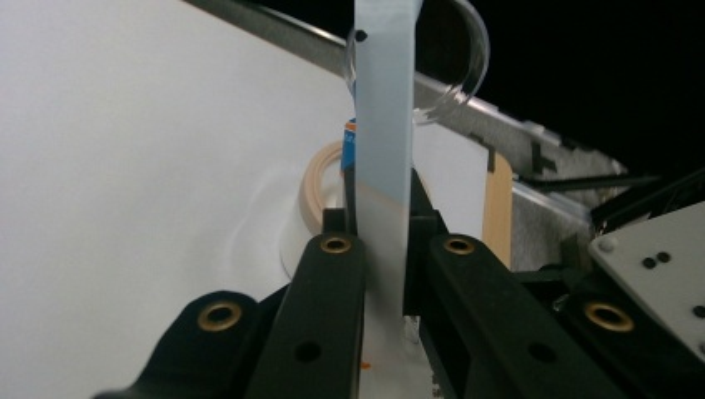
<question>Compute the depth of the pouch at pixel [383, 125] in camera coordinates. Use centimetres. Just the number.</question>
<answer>8.4</answer>
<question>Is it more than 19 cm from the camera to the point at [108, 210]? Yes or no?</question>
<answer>Yes.</answer>
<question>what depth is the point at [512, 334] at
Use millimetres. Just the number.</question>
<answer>54</answer>
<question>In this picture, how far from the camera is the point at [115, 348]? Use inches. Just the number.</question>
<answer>8.3</answer>
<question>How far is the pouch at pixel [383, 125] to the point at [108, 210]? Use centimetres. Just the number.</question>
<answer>24.2</answer>
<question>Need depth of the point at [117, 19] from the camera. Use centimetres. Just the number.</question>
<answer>33.9</answer>
